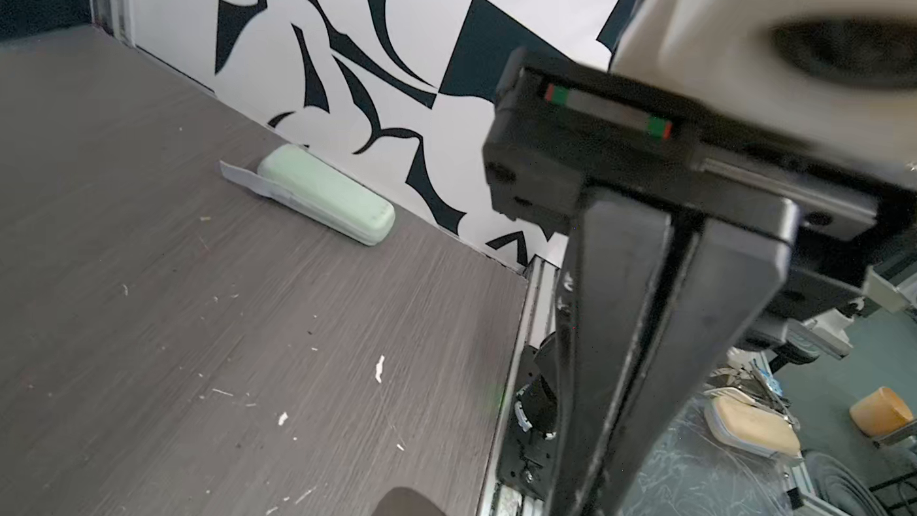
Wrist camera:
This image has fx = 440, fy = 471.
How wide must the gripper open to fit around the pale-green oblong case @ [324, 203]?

3.0 inches

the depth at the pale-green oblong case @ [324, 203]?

22.5 inches

